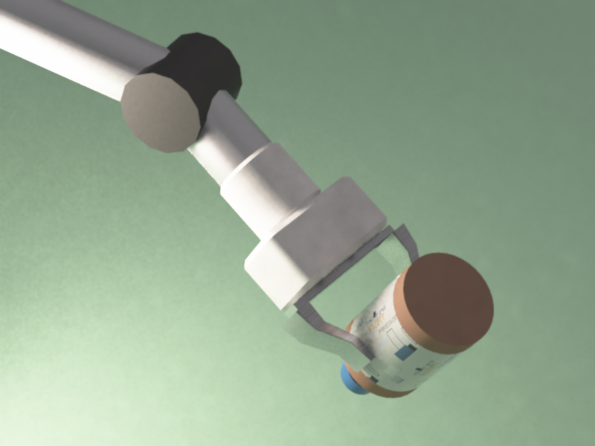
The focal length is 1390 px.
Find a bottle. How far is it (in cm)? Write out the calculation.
Position in the image: (419, 325)
Edge pixels: (379, 294), (446, 365)
Size in pixels = √((446 - 379)² + (365 - 294)²) = 98 px
True size ≈ 6.4 cm
Depth = focal length · true size / size in pixels = 1390 · 6.4 / 98 = 90.8 cm
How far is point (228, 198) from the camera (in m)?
0.961
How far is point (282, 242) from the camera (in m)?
0.922
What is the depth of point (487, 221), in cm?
153.2
